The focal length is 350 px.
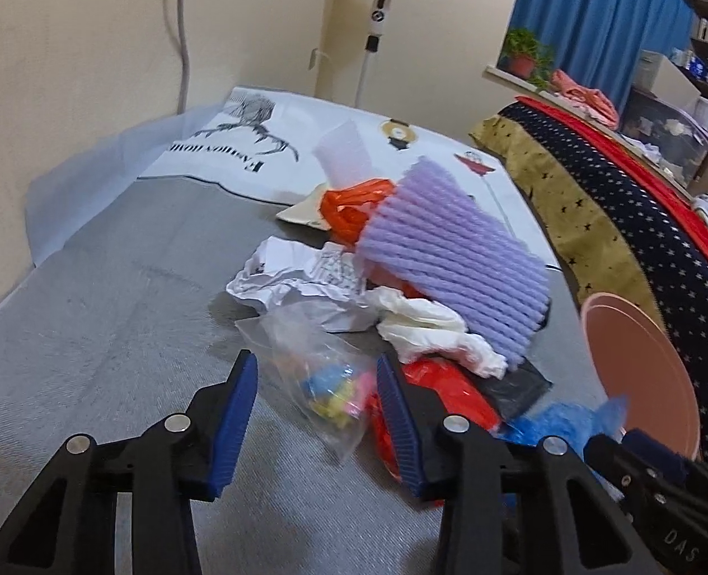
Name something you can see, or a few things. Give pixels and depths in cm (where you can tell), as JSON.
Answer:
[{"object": "soft white wad", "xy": [431, 332], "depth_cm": 18.4}, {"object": "ridged purple foam sheet", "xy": [453, 265], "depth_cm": 21.8}, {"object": "white printed sheet", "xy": [263, 142], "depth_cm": 39.3}, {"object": "grey woven-looking mat", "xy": [95, 332], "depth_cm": 16.3}, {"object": "clear crinkly plastic bag", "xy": [319, 377]}, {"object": "orange bag", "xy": [352, 204], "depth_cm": 23.5}]

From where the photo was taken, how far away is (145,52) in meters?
0.231

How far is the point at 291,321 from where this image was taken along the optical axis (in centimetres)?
18.5

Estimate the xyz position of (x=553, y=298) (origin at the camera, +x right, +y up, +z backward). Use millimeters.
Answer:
(197, -13, -300)

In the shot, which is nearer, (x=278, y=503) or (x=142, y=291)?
(x=278, y=503)

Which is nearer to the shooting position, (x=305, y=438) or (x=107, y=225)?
(x=305, y=438)

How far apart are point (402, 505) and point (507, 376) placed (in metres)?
0.115

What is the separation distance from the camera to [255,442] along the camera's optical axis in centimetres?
15.4

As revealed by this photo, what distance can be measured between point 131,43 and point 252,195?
7.77 inches

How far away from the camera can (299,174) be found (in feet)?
1.164

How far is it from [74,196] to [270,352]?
0.693 ft

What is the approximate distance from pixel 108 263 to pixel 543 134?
970 mm

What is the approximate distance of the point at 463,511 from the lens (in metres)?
0.049

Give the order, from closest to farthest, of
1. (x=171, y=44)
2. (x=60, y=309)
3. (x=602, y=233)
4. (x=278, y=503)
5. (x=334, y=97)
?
(x=278, y=503) < (x=60, y=309) < (x=171, y=44) < (x=602, y=233) < (x=334, y=97)

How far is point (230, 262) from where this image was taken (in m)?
0.236

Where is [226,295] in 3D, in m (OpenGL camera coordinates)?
(-0.083, -0.006, -0.214)

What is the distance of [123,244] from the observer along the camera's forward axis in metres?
0.219

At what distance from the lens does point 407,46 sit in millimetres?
1228
